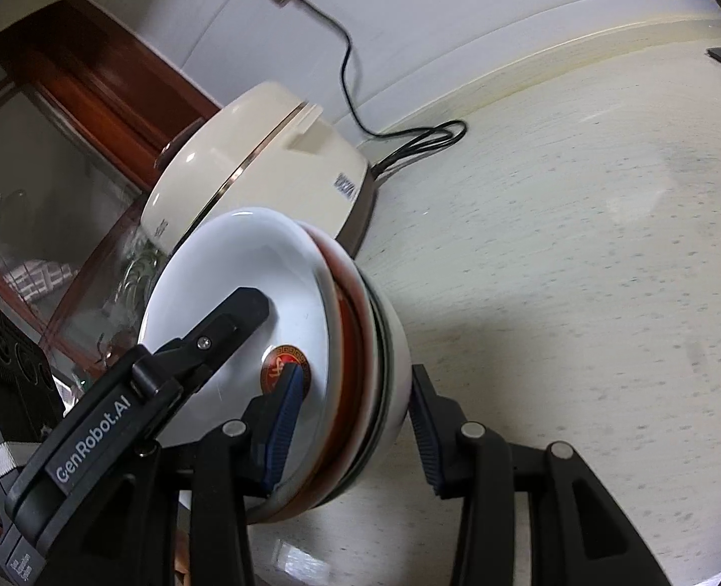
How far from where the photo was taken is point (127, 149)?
0.384 meters

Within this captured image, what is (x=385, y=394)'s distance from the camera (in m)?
0.096

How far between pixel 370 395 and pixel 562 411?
0.113 metres

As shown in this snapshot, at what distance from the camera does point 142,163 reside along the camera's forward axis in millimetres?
410

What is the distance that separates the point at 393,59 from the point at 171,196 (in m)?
0.323

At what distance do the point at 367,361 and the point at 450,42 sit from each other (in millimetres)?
401

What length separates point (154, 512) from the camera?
0.148 feet

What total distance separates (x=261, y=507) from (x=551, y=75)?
48.4cm

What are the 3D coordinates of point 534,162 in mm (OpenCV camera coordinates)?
(169, -125, 242)

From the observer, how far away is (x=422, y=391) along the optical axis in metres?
0.098

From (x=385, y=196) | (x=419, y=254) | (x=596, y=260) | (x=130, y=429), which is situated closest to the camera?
(x=130, y=429)

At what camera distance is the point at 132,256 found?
0.443 metres

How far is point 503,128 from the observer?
0.307 m

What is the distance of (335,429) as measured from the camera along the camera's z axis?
0.087 m

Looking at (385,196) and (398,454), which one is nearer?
(398,454)

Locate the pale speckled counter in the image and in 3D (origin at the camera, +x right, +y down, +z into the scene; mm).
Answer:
(575, 256), at (145, -25, 169)

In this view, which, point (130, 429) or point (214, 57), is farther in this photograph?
point (214, 57)

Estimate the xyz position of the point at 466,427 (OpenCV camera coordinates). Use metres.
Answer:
(0.030, 0.037, 0.076)
